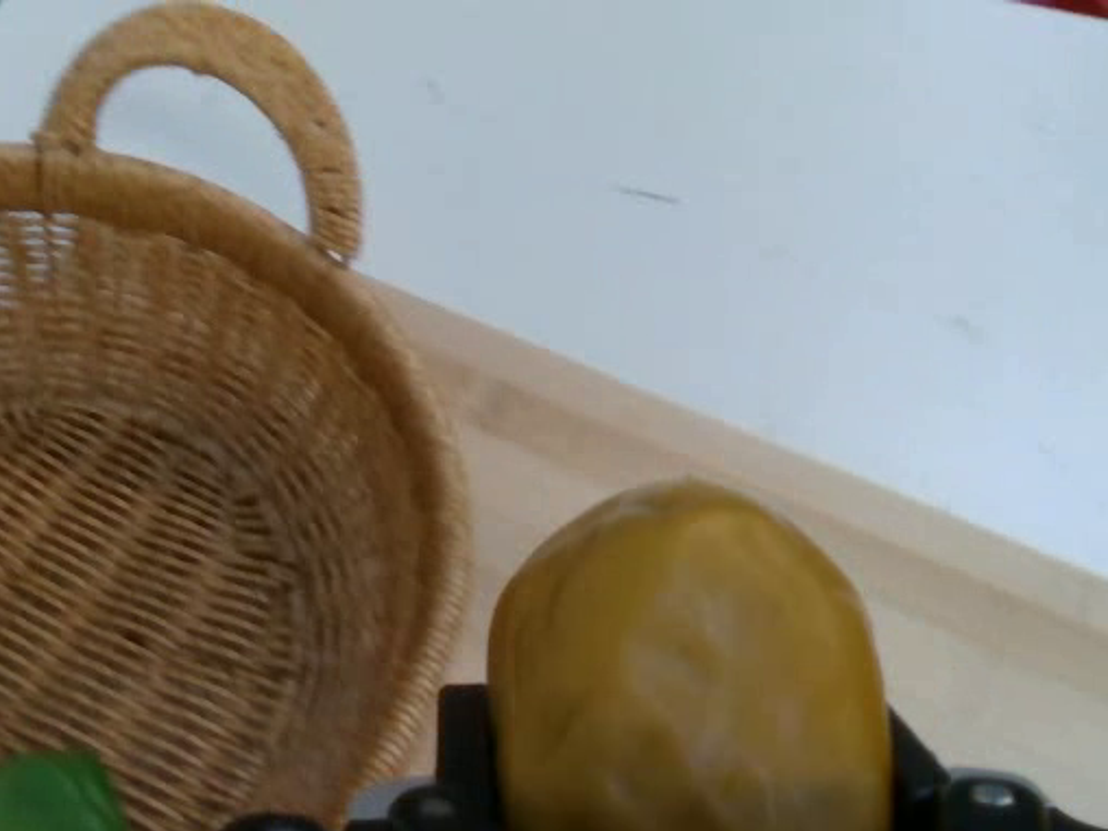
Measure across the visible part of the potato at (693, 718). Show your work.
Real size ~ 4.5 cm
Opposite edges: (493, 728), (885, 710)
Size in the image = sqrt((885 - 493)**2 + (728 - 710)**2) = 392 px
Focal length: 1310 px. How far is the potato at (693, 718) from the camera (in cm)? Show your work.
Distance from the camera = focal length * real size / size in the image = 1310 * 4.5 / 392 = 15.0 cm
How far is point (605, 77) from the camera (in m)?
0.560
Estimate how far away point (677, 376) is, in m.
0.478
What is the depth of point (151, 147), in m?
0.531
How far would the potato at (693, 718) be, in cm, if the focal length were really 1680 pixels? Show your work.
Distance from the camera = focal length * real size / size in the image = 1680 * 4.5 / 392 = 19.3 cm
